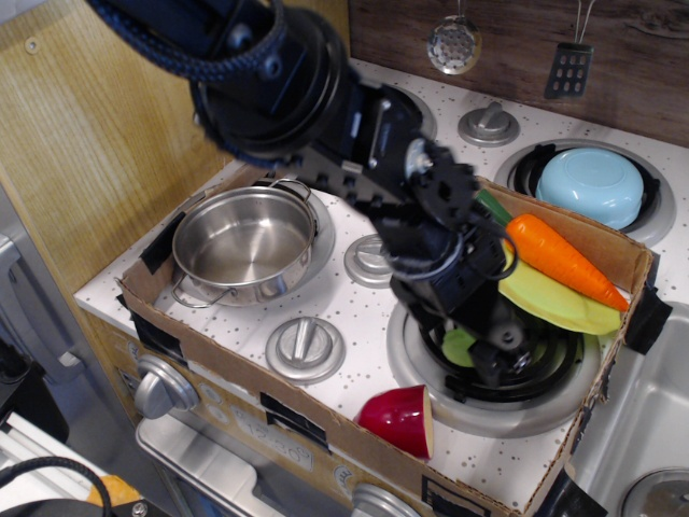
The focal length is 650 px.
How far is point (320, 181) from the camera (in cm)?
24.7
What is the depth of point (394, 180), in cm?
23.9
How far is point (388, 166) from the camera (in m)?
0.233
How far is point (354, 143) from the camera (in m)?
0.224
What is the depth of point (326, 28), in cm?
19.2
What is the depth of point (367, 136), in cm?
23.0
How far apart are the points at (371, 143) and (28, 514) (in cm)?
20.4
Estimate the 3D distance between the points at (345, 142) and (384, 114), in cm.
2.0
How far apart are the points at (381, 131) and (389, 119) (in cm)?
0.6
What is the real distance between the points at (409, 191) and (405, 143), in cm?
1.9
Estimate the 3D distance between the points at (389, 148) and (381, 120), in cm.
1.0
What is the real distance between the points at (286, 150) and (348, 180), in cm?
4.5
